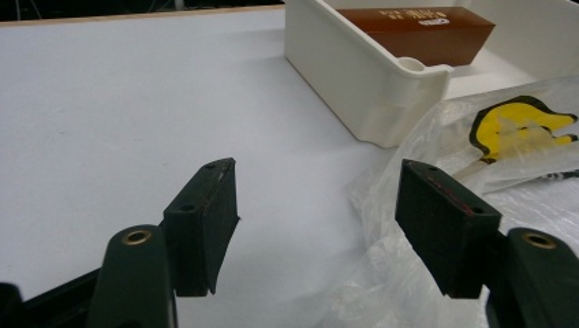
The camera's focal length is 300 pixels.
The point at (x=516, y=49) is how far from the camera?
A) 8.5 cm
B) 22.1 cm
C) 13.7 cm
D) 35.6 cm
D) 35.6 cm

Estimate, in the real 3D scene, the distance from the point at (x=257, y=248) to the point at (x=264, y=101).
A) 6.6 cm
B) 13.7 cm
B) 13.7 cm

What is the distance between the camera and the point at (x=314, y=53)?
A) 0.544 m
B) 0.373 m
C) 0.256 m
C) 0.256 m

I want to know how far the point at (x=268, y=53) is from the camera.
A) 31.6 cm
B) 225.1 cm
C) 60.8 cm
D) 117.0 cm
A) 31.6 cm

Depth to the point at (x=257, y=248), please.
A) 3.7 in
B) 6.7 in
B) 6.7 in

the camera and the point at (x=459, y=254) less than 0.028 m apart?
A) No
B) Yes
A) No

